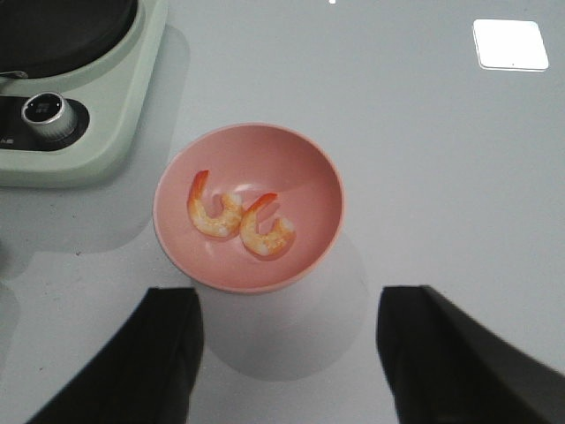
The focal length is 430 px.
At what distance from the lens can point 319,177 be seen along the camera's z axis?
0.331 m

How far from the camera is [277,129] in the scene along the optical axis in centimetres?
33.4

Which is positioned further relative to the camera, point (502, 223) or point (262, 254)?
point (502, 223)

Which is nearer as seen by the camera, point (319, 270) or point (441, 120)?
point (319, 270)

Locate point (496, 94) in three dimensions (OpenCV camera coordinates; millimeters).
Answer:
(209, -104, 423)

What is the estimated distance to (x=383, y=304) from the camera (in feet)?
0.339

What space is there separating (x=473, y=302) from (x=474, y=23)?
31.0cm

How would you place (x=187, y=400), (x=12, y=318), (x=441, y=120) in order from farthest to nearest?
(x=441, y=120) → (x=12, y=318) → (x=187, y=400)

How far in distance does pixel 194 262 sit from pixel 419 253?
176mm

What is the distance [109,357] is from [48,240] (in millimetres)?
316

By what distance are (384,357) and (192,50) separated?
424 mm

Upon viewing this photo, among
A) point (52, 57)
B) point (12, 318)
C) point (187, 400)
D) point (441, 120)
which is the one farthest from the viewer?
point (441, 120)

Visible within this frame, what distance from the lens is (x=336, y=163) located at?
39.0cm

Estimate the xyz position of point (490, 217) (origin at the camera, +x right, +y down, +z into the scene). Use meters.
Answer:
(0.173, 0.013, 0.360)

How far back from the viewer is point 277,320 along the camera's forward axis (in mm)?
325

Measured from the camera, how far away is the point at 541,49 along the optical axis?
0.450 m

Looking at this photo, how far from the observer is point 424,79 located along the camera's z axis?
43.5 cm

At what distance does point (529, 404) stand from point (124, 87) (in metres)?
0.358

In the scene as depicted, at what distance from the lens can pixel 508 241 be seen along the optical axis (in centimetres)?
35.0

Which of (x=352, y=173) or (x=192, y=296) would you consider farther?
(x=352, y=173)

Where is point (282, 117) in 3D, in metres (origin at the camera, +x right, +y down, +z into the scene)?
(0.003, -0.081, 0.416)

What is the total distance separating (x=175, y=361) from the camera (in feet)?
0.283

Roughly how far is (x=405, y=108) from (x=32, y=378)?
380 millimetres
